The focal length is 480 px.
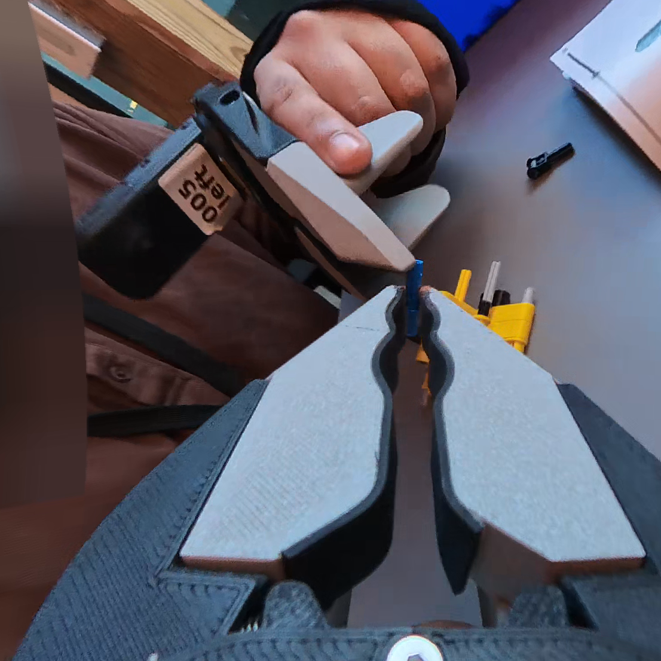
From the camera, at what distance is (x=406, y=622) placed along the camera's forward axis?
0.190 meters

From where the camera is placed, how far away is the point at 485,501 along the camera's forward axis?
68 millimetres

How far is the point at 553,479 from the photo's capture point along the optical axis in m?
0.070

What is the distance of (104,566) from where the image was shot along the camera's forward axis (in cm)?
6.9

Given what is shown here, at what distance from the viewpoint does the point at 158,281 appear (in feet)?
0.855

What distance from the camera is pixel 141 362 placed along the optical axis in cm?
32.2

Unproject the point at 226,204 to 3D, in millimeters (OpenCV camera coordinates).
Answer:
(-52, -67, 273)

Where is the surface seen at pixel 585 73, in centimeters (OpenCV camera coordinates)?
(10.5, -10.5, 18.4)

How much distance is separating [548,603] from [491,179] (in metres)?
0.251

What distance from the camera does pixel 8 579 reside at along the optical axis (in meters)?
0.257

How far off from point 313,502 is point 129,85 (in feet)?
3.688

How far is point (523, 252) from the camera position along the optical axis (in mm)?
218

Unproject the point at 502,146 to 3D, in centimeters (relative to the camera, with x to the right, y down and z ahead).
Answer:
(10.2, -10.7, 26.9)

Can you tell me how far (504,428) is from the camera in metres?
0.081
